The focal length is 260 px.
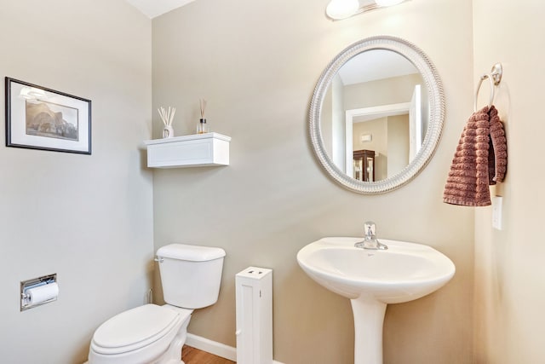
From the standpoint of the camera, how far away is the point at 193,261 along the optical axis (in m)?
1.68

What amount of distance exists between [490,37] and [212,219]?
5.80ft

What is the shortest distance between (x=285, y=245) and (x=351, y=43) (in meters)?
1.24

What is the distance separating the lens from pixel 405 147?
4.40 ft

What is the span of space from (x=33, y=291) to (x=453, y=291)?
7.09 ft

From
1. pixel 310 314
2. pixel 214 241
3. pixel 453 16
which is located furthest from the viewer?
pixel 214 241

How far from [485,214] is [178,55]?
2.20 metres

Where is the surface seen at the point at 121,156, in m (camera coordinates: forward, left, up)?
(1.90, 1.11, 0.19)

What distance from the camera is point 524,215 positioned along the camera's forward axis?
787 mm

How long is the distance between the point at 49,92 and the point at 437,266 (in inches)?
86.8

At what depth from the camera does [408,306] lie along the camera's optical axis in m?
1.31

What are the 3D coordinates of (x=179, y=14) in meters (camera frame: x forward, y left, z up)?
(2.02, 0.73, 1.31)

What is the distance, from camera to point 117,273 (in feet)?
6.07

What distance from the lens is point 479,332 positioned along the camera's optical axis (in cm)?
116

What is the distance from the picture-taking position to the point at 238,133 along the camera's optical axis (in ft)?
5.81

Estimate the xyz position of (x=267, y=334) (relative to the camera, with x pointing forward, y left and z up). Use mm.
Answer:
(1565, 28, -924)

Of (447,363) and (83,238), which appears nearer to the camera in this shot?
(447,363)

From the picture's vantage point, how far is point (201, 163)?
170cm

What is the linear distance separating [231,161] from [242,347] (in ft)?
3.77

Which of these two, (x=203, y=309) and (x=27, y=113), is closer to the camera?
(x=27, y=113)

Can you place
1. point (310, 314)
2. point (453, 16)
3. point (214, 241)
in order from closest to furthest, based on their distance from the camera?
point (453, 16) < point (310, 314) < point (214, 241)

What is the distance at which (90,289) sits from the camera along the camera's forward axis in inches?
66.5

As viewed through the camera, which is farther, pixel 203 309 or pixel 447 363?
pixel 203 309
